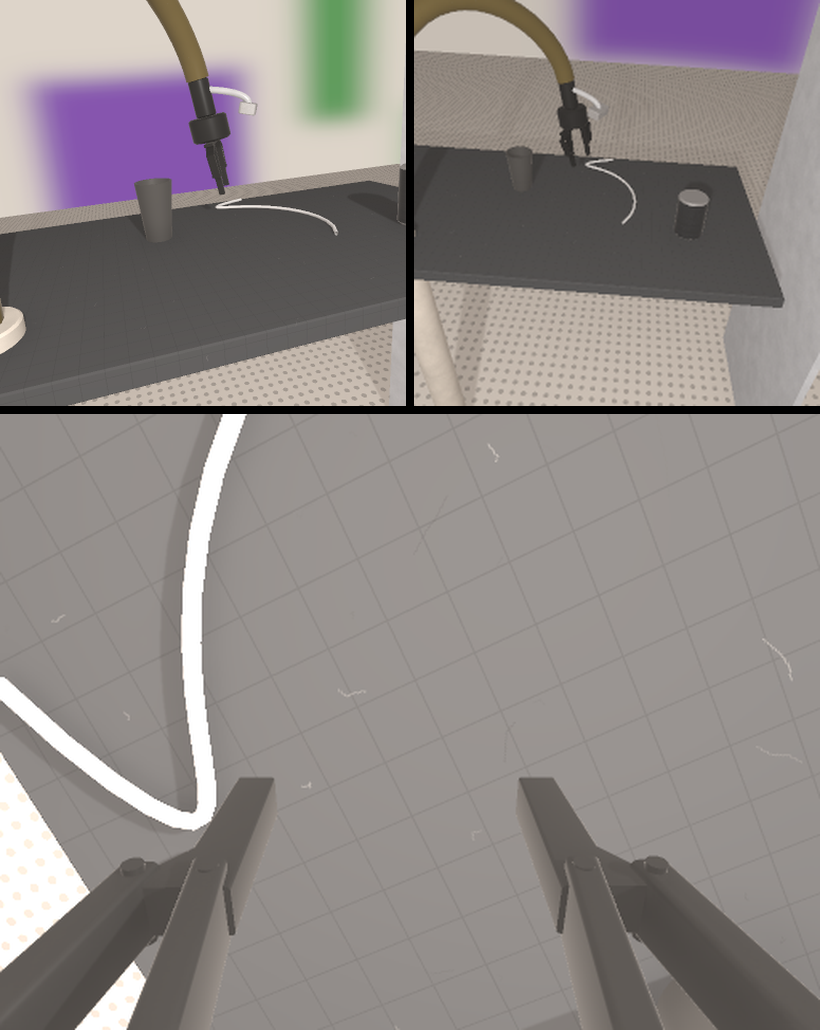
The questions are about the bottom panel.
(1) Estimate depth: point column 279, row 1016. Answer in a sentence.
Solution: The camera is 0.260 m from point column 279, row 1016.
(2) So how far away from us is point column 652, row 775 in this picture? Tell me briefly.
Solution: Depth: 0.230 m.
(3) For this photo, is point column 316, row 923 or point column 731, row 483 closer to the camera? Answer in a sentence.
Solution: That would be point column 731, row 483.
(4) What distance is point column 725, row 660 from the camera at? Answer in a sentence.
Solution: It's 0.219 m away.
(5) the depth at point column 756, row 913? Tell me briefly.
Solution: Somewhere near 0.241 m.
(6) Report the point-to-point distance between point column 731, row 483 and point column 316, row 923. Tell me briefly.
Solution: 0.227 m
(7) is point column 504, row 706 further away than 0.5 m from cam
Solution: No.
